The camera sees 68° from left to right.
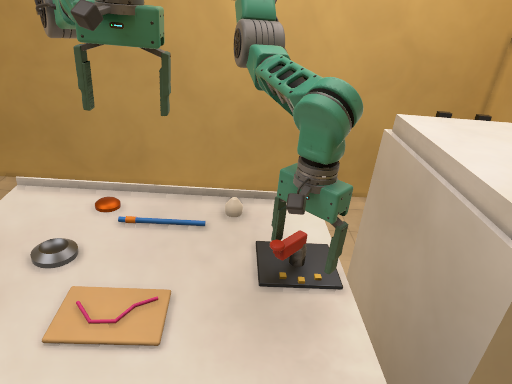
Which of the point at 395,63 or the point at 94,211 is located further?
the point at 395,63

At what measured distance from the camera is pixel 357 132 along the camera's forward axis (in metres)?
2.700

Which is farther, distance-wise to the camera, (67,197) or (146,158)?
(146,158)

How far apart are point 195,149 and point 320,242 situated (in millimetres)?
2031

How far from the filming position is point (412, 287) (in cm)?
105.6

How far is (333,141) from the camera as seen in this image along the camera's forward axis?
0.532 meters

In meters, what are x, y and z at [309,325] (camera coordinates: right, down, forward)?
(0.083, 0.208, 0.593)

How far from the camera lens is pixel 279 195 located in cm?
62.8

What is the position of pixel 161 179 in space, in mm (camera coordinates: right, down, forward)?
(-695, -92, 2804)

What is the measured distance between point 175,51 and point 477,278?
2.153 meters

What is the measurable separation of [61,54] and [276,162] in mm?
1559

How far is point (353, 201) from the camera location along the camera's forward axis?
2874 millimetres

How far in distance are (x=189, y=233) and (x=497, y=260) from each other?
608mm

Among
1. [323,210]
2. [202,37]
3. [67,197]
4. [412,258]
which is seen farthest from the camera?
[202,37]

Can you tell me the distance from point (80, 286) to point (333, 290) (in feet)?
1.387

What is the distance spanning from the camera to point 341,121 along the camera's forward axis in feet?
1.662

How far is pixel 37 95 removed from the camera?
8.149ft

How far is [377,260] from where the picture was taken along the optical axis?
4.277ft

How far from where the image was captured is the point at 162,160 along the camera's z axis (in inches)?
107.64

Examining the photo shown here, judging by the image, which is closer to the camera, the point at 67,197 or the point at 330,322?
the point at 330,322

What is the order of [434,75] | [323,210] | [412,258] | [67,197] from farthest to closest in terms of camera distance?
[434,75], [412,258], [67,197], [323,210]

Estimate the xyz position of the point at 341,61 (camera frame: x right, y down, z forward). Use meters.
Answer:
(0.554, -0.845, 2.468)

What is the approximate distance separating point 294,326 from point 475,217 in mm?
487
